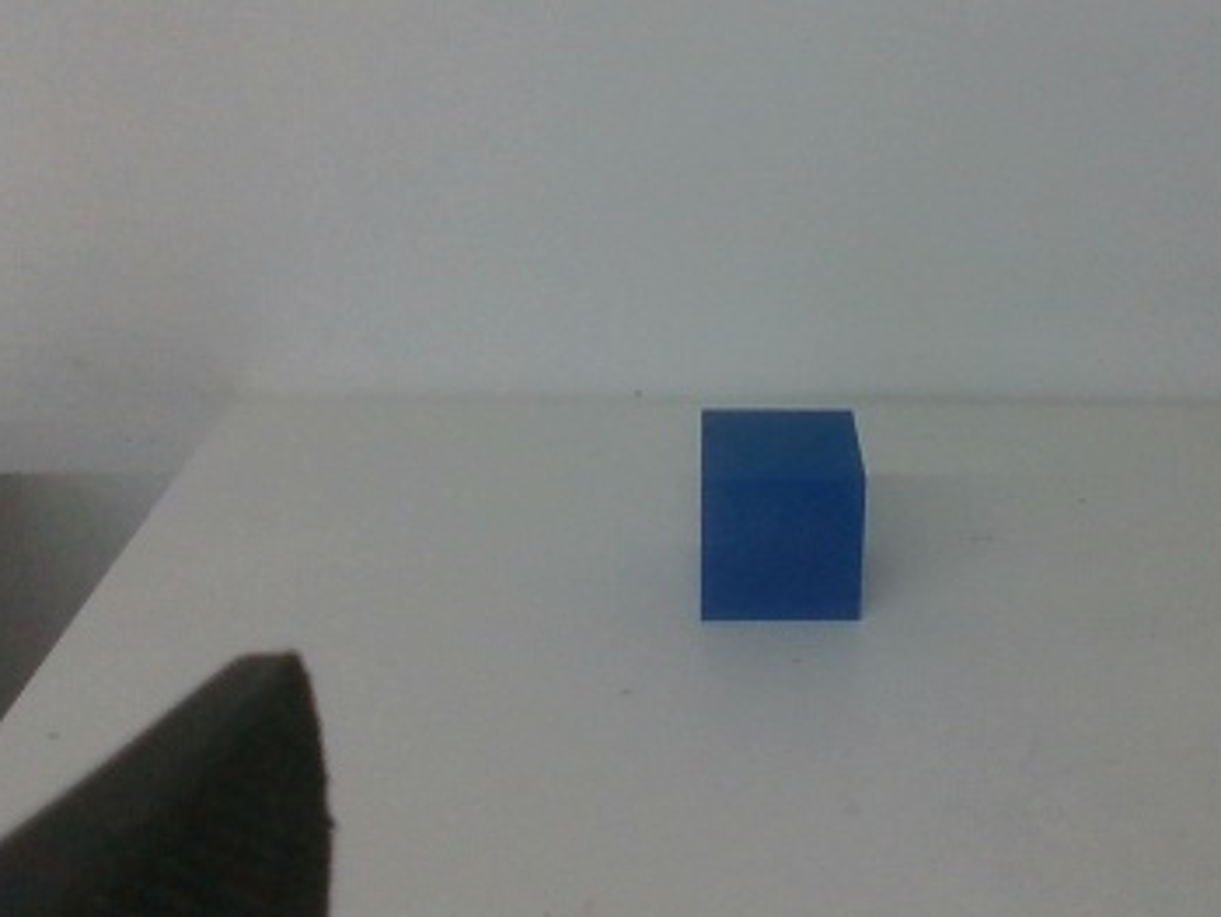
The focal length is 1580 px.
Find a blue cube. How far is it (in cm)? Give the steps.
Location: (783, 517)
Edges: (783, 413), (783, 622)
Span in pixels = 622 - 413 = 209 px
Real span ≈ 6.8 cm
Distance = focal length · real span / span in pixels = 1580 · 6.8 / 209 = 51.4 cm
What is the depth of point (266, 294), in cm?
63.8
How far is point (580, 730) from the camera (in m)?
0.447
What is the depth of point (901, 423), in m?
0.638
